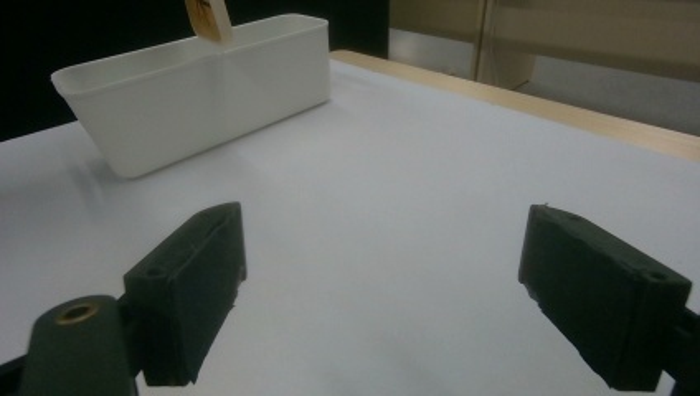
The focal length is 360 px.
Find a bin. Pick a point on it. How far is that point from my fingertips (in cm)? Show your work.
Where the fingertips would meet: at (377, 219), depth ≈ 11.2 cm
Bin: at (198, 91), depth ≈ 35.1 cm
Ahead = object depth - fingertip depth = 35.1 - 11.2 = 23.9 cm
Right of the fingertips ≈ -15.6 cm
Down from the fingertips ≈ -11.1 cm
Distance = √(ahead² + right² + down²) = √(23.9² + (-15.6)² + (-11.1)²) = 30.6 cm
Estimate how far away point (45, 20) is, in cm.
67.0
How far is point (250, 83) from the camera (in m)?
0.38
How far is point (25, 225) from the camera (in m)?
0.31
